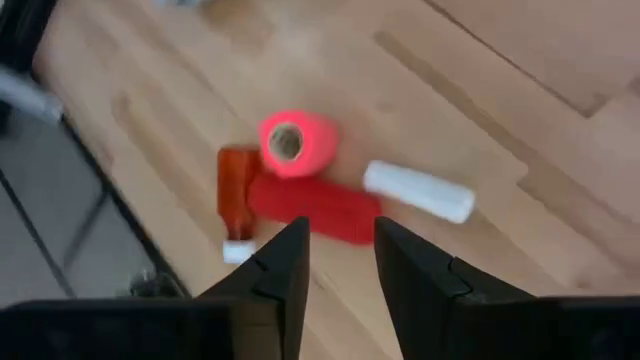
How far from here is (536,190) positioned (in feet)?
0.712

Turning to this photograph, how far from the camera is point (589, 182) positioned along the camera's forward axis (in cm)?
20.5

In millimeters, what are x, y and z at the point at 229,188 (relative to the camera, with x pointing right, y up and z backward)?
(-80, -7, -291)

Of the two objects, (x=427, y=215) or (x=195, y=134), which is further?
(x=195, y=134)

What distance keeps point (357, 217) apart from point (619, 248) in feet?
0.536

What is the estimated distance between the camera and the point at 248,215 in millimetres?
288

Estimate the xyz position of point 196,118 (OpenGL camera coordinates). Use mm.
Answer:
(-128, 65, -340)

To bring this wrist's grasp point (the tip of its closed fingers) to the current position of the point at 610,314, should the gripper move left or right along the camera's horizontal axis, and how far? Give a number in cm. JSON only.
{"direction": "right", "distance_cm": 2.2}

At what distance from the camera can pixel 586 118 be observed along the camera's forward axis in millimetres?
204

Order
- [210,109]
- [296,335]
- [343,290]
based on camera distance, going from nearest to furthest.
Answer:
[296,335], [343,290], [210,109]

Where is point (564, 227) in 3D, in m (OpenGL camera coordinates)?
(0.161, -0.030, -0.211)

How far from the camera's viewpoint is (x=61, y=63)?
1.446ft

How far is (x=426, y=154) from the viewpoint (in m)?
0.246

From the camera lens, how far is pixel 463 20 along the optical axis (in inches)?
9.13

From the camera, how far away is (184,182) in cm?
34.9

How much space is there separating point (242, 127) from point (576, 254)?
282 mm

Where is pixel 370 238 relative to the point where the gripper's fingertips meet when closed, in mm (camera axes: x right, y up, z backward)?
(26, -23, -125)

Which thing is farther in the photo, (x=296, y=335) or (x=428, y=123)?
(x=428, y=123)

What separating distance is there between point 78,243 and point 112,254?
0.241 ft

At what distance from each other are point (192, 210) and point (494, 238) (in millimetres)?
284

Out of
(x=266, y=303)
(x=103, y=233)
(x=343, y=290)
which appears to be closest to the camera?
(x=266, y=303)

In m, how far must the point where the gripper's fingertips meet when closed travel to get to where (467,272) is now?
0.046

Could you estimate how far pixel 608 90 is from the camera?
19.9 centimetres

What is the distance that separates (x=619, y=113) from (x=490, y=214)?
0.096 m

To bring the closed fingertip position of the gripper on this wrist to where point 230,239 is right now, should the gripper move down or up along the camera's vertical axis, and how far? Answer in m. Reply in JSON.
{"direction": "down", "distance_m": 0.034}

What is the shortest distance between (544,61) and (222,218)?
0.904ft

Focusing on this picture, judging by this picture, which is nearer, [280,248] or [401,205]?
[280,248]
